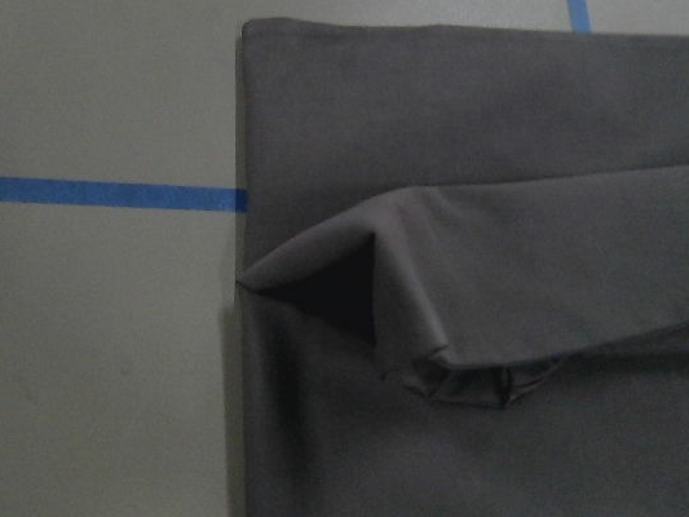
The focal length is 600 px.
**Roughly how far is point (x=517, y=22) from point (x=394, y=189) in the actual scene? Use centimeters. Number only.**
10.9

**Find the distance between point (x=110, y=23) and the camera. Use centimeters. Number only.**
24.9

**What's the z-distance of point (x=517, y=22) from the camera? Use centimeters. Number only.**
28.4

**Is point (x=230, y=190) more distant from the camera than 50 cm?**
no

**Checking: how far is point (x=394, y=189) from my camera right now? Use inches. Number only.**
9.7

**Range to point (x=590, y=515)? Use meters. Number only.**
0.221

